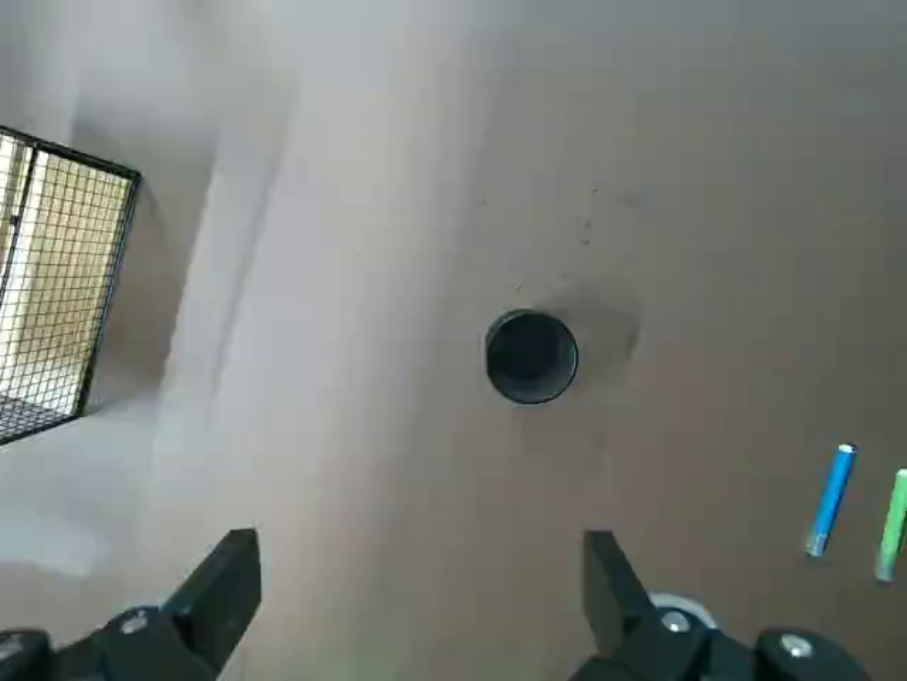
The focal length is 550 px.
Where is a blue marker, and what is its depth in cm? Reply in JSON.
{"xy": [845, 454], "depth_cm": 62.4}
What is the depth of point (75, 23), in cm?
59.7
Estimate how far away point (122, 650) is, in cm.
8.9
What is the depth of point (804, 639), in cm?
8.9
